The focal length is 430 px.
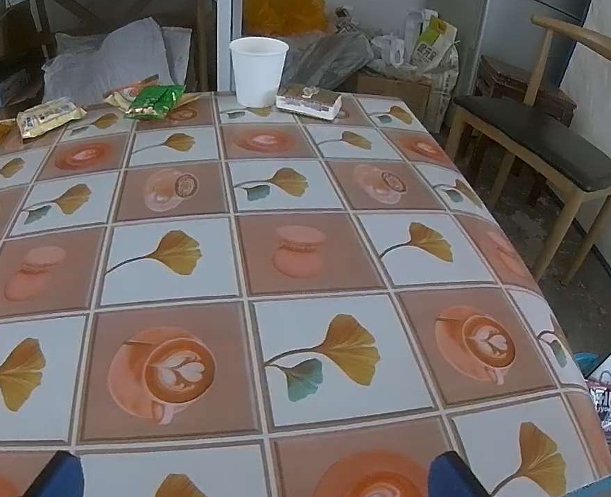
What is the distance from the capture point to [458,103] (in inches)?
37.15

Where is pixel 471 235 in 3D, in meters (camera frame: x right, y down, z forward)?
(0.147, -0.016, 0.358)

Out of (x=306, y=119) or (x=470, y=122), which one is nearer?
(x=306, y=119)

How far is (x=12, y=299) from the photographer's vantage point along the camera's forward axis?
24.2 cm

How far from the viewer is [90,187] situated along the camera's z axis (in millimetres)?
357

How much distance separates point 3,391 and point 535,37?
1.98 meters

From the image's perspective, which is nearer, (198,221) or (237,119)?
(198,221)

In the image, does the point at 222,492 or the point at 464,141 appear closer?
the point at 222,492

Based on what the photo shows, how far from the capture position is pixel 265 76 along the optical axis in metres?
0.50

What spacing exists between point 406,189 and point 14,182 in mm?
394

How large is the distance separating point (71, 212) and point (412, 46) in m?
1.86

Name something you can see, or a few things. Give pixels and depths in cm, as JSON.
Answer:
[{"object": "green packet", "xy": [154, 102], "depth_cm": 45.7}, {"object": "table", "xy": [410, 263], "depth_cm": 31.5}, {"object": "paper cup", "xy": [258, 71], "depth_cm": 49.7}, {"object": "yellow packet", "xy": [48, 117], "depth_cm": 45.5}, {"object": "small box", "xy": [308, 102], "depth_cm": 50.7}]

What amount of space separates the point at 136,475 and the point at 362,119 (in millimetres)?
492

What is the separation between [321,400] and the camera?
0.701ft

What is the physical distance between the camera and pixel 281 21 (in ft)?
5.11

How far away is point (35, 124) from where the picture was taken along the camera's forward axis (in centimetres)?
44.6

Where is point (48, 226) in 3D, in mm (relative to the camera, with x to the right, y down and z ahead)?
(-211, -27, 309)

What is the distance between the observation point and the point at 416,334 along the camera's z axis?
0.26 m
